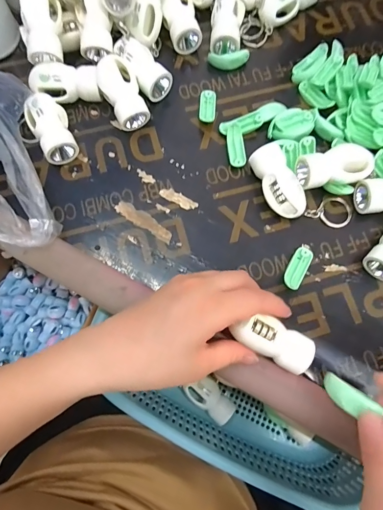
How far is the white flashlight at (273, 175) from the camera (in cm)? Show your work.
Opposite edges: (259, 147), (297, 217)
True span ~ 7.2 cm
Span in the image = sqrt((297 - 259)**2 + (217 - 147)**2) = 80 px
Focal length ~ 320 px
Depth = focal length * true span / span in the image = 320 * 7.2 / 80 = 28.8 cm
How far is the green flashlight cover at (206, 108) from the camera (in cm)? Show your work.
Opposite edges: (208, 89), (206, 123)
True span ~ 3.4 cm
Span in the image = sqrt((208 - 206)**2 + (123 - 89)**2) = 34 px
Depth = focal length * true span / span in the image = 320 * 3.4 / 34 = 32.0 cm
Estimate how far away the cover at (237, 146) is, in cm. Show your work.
Opposite edges: (232, 126), (239, 168)
True span ~ 4.1 cm
Span in the image = sqrt((239 - 232)**2 + (168 - 126)**2) = 43 px
Depth = focal length * true span / span in the image = 320 * 4.1 / 43 = 30.5 cm
